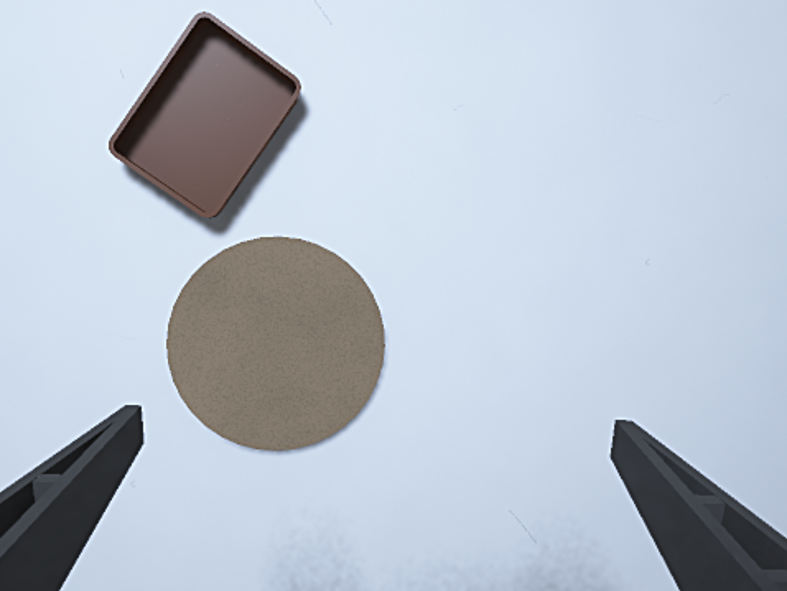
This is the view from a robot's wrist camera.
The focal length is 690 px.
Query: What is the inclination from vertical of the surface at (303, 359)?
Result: roughly 90 degrees
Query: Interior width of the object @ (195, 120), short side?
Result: roughly 44 millimetres
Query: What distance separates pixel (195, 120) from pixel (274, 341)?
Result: roughly 92 millimetres
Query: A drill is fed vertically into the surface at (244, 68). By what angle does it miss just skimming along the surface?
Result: roughly 90 degrees
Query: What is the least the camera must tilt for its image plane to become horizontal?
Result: roughly 11 degrees
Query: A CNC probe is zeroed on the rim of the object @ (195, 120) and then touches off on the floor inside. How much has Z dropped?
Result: roughly 11 millimetres
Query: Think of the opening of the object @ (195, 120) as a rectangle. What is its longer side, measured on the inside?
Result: roughly 60 millimetres
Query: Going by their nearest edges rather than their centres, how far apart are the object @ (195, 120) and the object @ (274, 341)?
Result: roughly 13 millimetres
